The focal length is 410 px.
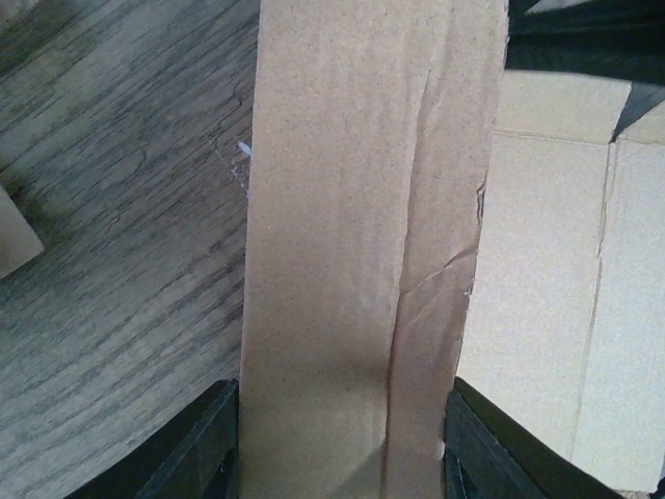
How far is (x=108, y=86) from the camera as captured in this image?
0.529 feet

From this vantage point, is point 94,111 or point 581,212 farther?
point 581,212

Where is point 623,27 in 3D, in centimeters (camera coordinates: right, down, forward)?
(7.9, -6.2, 11.1)

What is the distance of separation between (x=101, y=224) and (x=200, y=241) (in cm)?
4.0

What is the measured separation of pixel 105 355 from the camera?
0.565ft

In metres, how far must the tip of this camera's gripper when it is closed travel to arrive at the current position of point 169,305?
0.107

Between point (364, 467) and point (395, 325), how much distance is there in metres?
0.032

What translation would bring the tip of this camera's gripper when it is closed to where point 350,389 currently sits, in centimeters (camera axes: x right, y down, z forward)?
(0.2, -0.6, -1.0)

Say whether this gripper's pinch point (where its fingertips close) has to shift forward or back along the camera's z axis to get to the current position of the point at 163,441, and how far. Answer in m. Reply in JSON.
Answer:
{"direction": "back", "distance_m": 0.030}

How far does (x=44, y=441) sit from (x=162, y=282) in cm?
8.6

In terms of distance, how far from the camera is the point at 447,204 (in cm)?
8.1

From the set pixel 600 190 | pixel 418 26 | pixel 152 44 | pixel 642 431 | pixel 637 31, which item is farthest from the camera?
pixel 642 431

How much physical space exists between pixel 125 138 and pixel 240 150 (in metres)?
0.046

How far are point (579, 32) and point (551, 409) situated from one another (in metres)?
0.166

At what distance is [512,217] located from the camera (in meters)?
0.189

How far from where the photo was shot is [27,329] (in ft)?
0.549

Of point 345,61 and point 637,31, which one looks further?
point 637,31

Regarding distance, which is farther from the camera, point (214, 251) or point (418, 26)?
point (214, 251)

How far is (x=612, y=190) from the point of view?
18.7 cm

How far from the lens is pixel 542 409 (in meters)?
0.197

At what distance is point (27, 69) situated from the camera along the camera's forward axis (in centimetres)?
15.7

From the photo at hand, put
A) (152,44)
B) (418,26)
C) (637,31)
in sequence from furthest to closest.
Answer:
(152,44)
(637,31)
(418,26)

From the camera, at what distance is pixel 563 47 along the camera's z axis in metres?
0.111

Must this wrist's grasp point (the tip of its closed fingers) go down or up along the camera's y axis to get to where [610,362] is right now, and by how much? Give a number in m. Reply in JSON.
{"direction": "down", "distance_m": 0.019}

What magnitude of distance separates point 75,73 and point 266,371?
0.496ft

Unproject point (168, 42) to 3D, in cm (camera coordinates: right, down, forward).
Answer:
(-6.8, -8.5, 16.2)

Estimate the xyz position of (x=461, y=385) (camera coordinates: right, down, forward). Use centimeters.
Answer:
(2.6, 2.8, 8.6)
